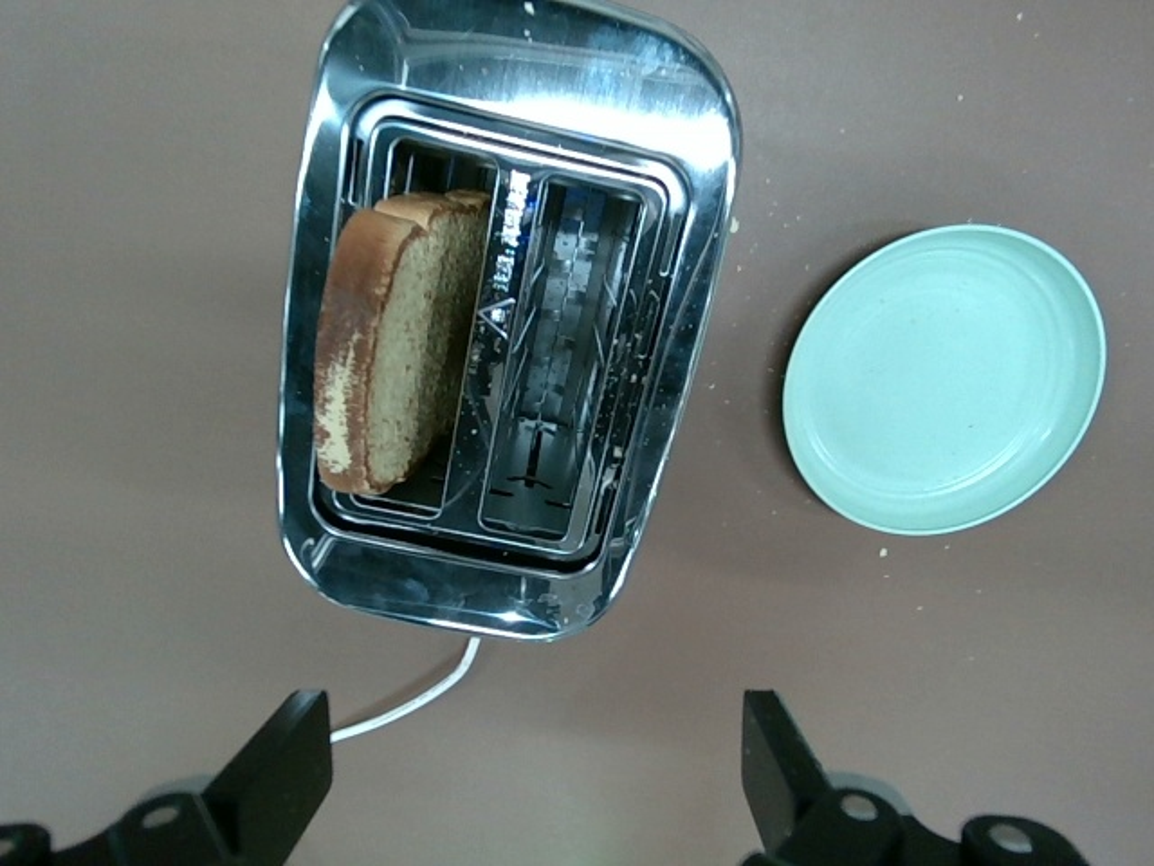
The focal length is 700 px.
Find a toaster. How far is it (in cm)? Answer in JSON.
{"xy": [579, 109], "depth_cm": 22.9}
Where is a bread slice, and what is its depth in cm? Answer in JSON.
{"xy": [399, 298], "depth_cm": 22.3}
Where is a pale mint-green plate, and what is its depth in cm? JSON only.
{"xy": [947, 370], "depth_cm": 44.3}
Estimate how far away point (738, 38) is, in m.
0.385
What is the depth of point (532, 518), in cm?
29.0
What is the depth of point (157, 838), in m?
0.098
